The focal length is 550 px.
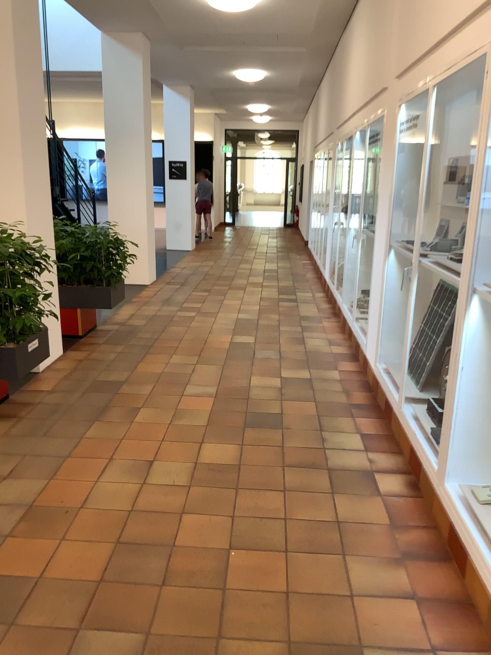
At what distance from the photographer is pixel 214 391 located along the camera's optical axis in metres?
4.18

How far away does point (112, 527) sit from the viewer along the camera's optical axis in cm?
254

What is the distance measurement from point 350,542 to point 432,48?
8.48 ft

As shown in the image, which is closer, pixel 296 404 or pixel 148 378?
pixel 296 404

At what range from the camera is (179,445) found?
3352mm

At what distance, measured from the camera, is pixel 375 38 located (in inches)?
173

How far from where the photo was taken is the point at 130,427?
3572mm

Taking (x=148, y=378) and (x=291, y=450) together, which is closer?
(x=291, y=450)

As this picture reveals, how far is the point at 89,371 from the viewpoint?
4504mm

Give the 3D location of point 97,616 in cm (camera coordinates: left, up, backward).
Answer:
(54, -109, -202)

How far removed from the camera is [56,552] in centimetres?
236

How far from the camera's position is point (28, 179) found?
4336mm

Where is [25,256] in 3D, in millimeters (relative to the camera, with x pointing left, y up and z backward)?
(1380, 406, -3453)

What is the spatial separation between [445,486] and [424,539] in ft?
0.91

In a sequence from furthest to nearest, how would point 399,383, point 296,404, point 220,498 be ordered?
1. point 296,404
2. point 399,383
3. point 220,498

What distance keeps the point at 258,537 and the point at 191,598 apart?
1.56 ft

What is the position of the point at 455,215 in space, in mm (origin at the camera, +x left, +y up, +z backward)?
(-1376, 688, -3578)

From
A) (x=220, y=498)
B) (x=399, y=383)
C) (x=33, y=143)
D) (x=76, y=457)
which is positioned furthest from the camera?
(x=33, y=143)

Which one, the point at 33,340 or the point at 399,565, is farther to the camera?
the point at 33,340

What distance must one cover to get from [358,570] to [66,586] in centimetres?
119

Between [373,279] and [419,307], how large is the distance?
52.7 inches

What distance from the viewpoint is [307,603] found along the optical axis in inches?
83.1

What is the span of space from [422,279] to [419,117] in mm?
1388
